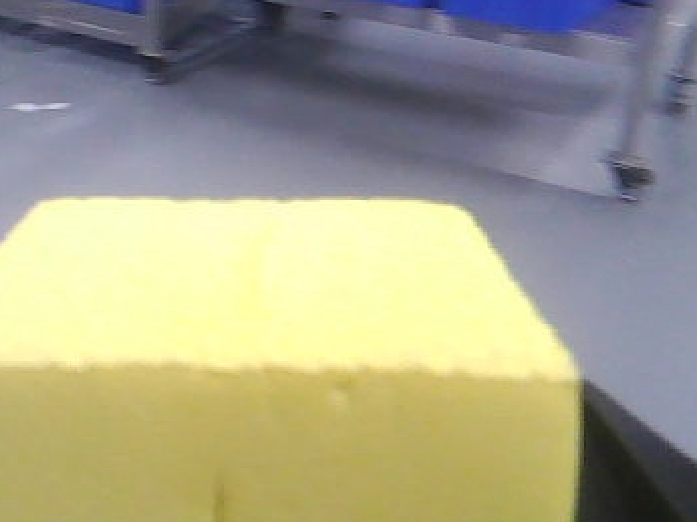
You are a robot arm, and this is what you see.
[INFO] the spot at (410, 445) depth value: 0.08m
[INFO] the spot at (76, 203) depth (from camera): 0.11m
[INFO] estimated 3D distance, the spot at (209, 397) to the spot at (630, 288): 2.07m
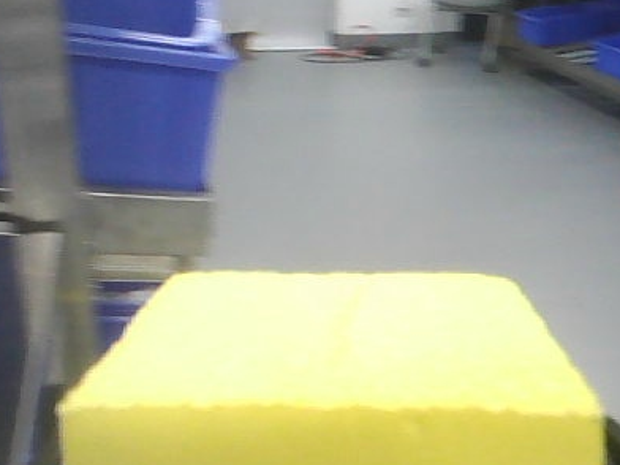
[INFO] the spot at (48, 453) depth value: 0.10m
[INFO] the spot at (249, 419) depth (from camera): 0.08m
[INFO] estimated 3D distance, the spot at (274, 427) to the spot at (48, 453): 0.04m
